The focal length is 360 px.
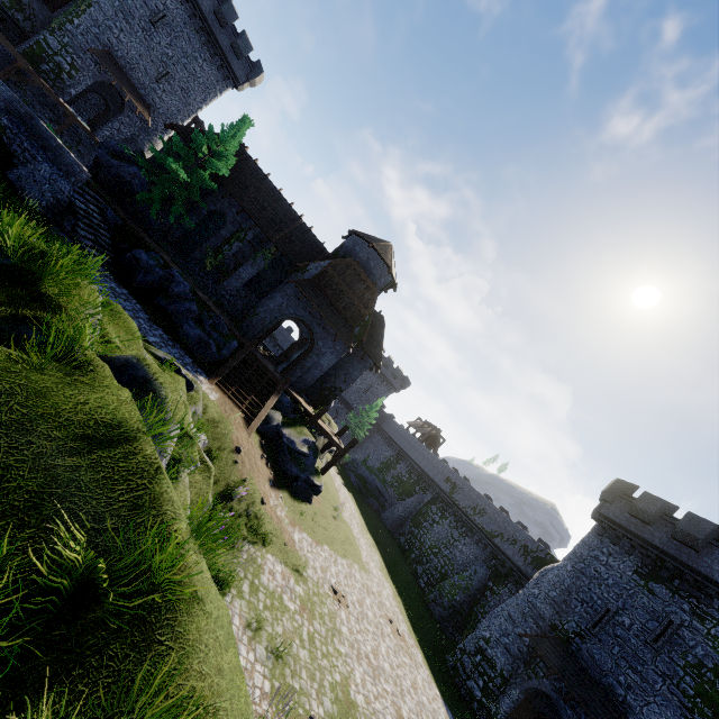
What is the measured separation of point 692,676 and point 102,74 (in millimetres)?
55875

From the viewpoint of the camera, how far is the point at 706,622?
17.6m

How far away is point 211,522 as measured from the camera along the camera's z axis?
15.3ft

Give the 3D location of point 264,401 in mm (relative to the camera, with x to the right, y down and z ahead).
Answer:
(-5219, 2316, 19766)

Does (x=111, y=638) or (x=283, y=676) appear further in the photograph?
(x=283, y=676)

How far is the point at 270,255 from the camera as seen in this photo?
26.1m

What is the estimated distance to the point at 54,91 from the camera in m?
29.8

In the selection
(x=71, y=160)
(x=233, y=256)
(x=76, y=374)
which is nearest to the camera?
(x=76, y=374)

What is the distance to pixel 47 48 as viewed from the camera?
28094 mm

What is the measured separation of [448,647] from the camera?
25.7 meters

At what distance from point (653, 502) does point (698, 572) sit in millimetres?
4199

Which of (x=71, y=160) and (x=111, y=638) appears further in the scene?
(x=71, y=160)

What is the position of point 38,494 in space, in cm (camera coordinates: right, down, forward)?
(-315, 133, 353)

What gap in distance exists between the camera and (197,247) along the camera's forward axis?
25094 mm

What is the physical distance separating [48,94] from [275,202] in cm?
1960

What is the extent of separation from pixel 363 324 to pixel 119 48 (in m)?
31.9

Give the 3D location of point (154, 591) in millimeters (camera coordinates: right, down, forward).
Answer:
(-2099, 2375, 3680)

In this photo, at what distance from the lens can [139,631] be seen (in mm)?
3404

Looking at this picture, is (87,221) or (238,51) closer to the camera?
(87,221)

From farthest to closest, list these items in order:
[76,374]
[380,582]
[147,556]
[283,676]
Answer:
[380,582] > [283,676] > [76,374] > [147,556]

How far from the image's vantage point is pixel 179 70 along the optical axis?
33656 millimetres

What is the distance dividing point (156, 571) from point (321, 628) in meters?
12.2

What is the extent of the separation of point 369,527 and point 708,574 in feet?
76.1
